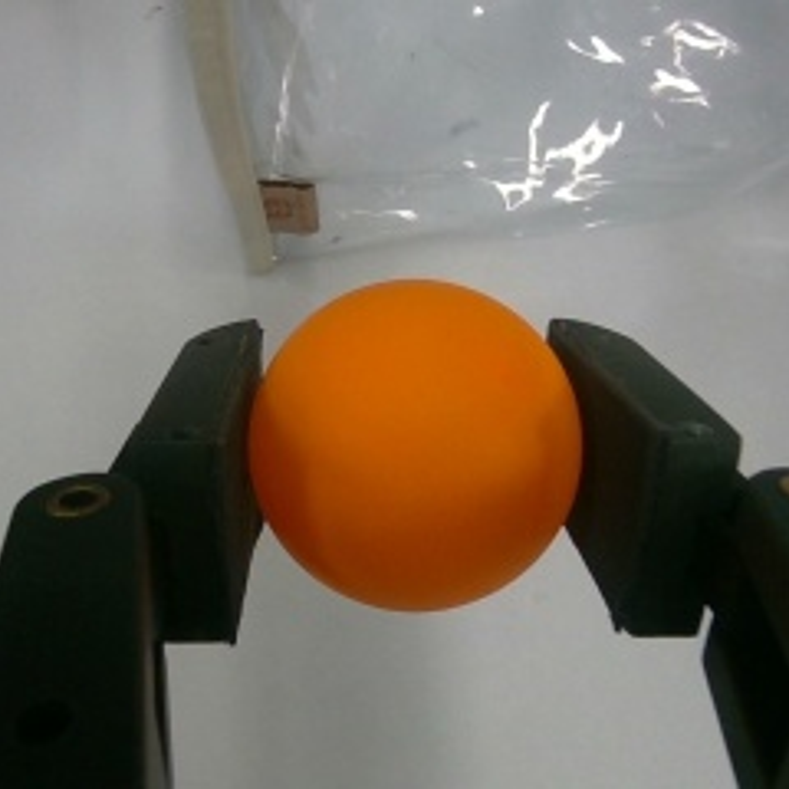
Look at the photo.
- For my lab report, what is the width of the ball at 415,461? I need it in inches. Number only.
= 1.7
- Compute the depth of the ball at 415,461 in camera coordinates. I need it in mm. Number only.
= 85
